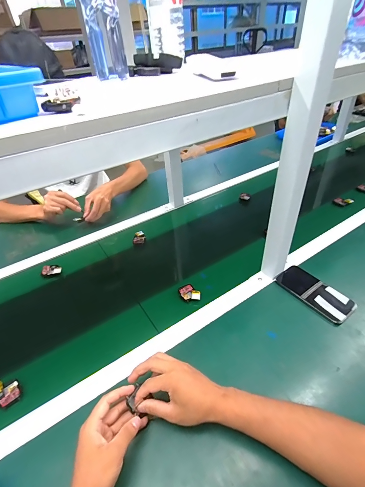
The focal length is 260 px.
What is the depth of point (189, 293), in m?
0.602
